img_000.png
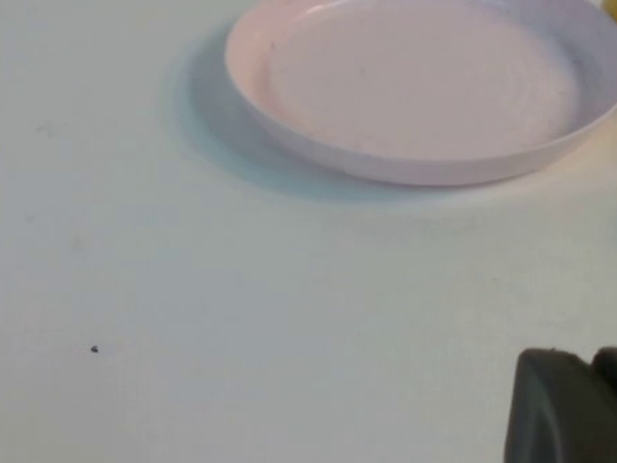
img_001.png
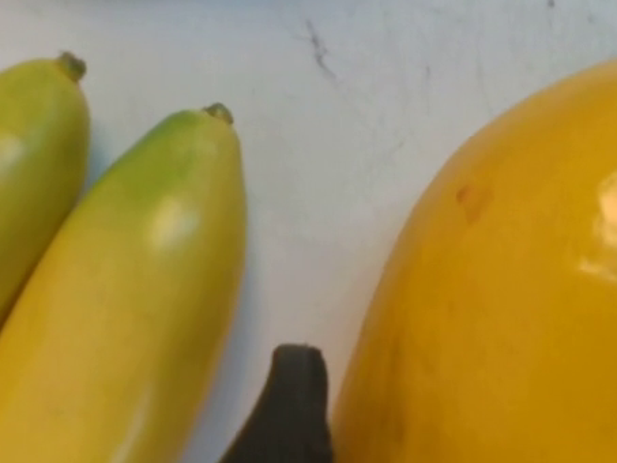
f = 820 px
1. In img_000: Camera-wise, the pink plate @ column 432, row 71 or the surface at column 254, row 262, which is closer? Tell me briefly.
Going with the surface at column 254, row 262.
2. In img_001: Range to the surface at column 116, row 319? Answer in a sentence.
That's 4.9 inches.
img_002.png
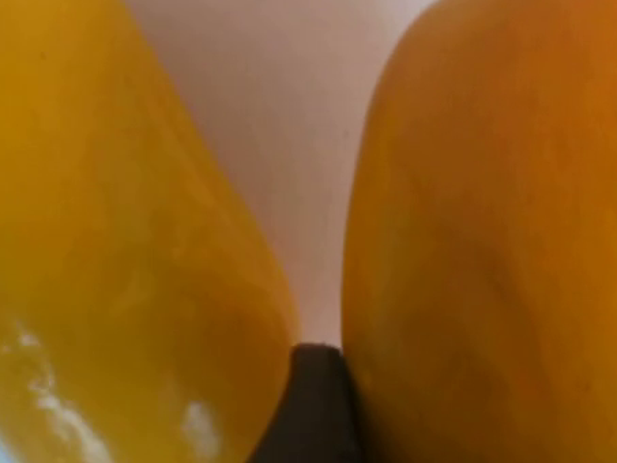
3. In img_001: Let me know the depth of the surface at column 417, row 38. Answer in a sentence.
I'd estimate 6.0 inches.
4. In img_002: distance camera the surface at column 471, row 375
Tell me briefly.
3.4 inches or so.
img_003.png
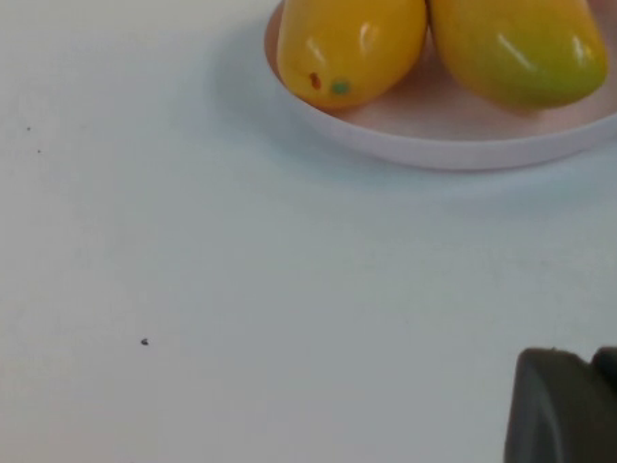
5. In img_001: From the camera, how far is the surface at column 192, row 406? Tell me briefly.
Around 5.4 inches.
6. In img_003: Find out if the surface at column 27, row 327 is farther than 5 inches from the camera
yep
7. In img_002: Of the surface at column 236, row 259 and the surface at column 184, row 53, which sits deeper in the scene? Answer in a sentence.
The surface at column 184, row 53 is further away.
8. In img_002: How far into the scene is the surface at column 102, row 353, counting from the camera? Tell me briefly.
5.6 inches from the camera.
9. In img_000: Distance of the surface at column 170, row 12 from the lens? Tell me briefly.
18.3 inches.
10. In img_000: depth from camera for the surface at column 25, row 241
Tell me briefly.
Approximately 12.4 inches.
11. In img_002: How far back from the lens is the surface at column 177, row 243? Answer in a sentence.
It's 5.6 inches away.
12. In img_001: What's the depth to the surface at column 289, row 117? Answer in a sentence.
It's about 6.1 inches away.
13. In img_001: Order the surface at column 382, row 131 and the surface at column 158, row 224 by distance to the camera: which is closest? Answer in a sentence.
The closer one is the surface at column 158, row 224.
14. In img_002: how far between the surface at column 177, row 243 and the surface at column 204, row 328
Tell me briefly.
Roughly 0.6 inches.
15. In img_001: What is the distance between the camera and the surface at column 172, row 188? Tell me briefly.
Roughly 5.2 inches.
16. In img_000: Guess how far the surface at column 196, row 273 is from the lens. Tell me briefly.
Roughly 11.9 inches.
